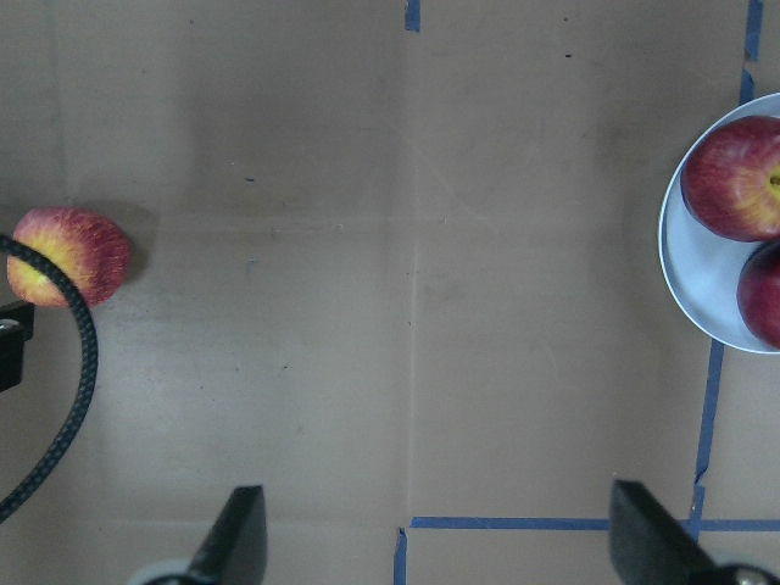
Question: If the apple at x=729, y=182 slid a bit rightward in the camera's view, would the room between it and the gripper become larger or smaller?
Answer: larger

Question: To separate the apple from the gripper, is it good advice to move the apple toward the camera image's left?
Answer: no

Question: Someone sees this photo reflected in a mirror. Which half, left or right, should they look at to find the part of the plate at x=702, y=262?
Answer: left

